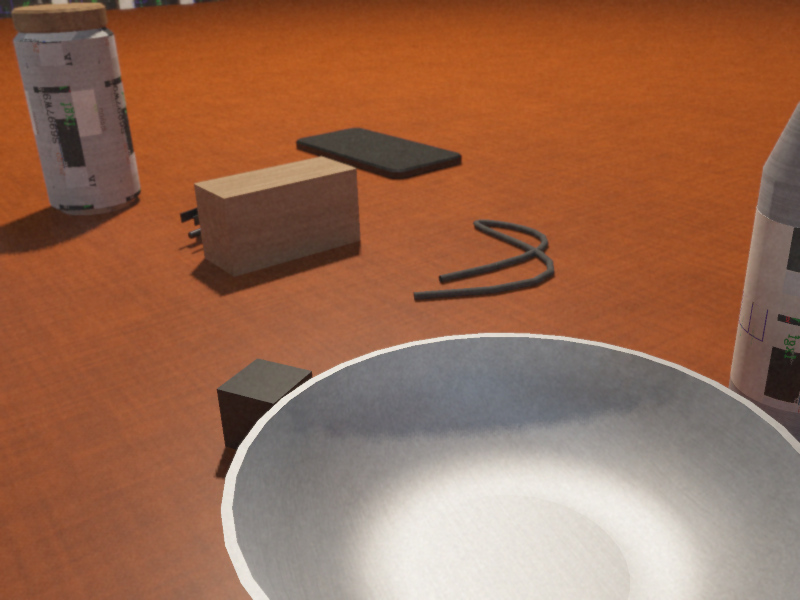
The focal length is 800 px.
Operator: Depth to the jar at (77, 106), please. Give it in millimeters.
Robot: 559 mm
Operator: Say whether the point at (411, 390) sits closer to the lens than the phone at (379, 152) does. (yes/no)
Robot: Yes
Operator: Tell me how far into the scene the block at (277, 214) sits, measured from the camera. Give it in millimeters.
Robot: 482 mm
